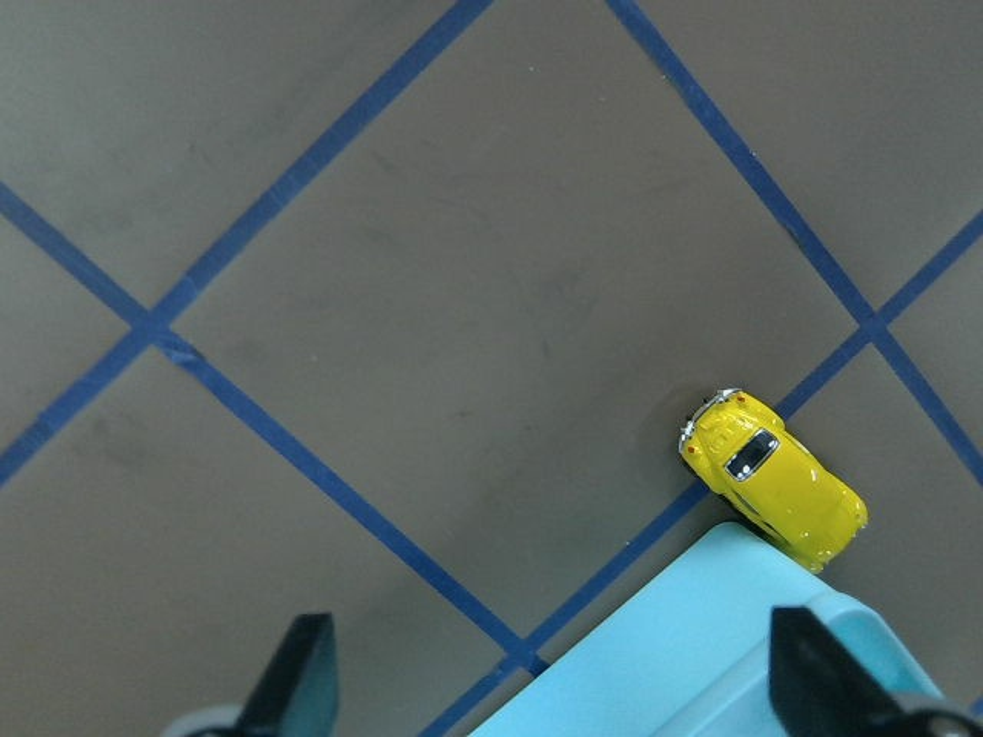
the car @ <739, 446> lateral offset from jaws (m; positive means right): 0.099
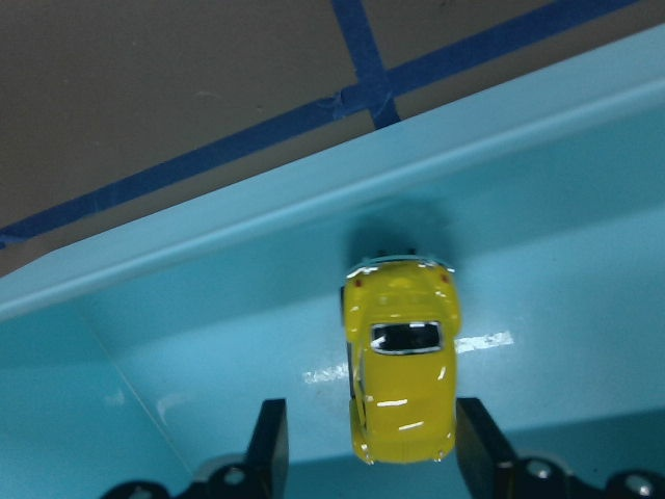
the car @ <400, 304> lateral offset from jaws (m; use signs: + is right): 0.011
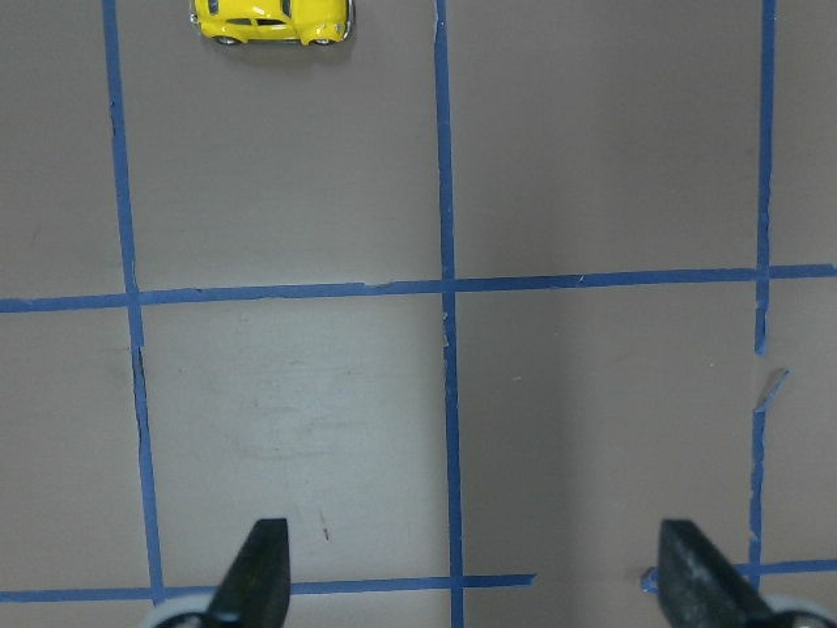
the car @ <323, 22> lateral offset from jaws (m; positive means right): -0.081
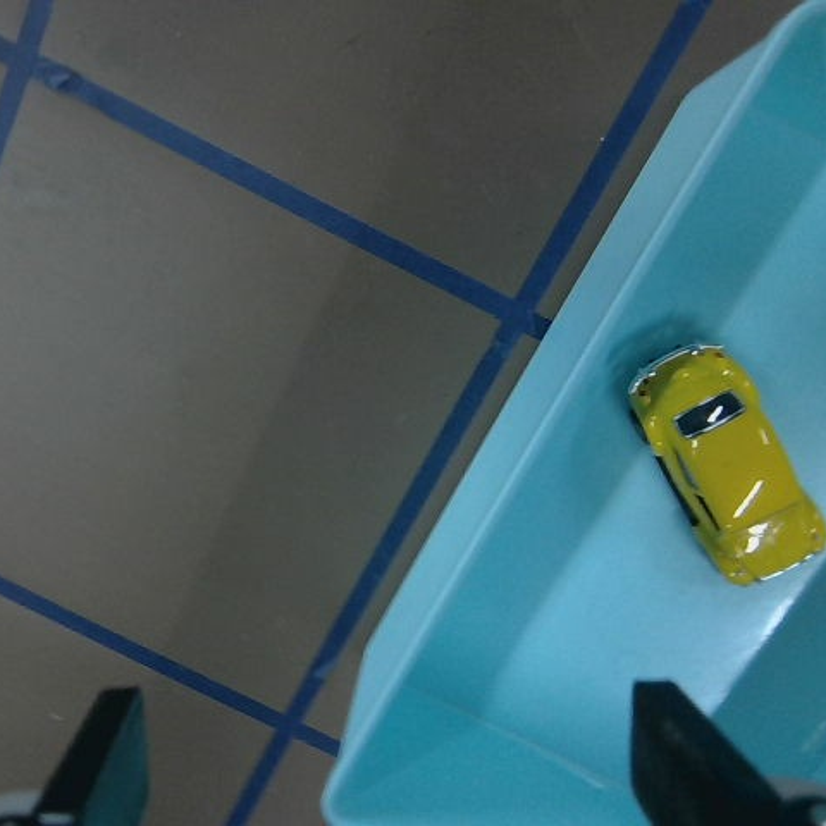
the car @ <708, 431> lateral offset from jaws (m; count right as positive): 0.140
